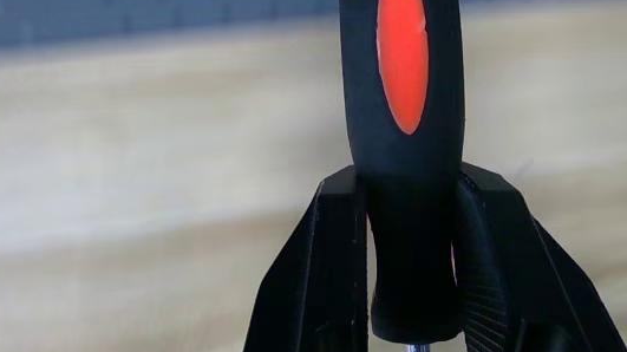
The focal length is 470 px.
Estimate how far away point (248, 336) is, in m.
0.061
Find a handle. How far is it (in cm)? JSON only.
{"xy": [402, 89], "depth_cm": 8.6}
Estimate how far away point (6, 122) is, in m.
0.211
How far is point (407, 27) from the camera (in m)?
0.085
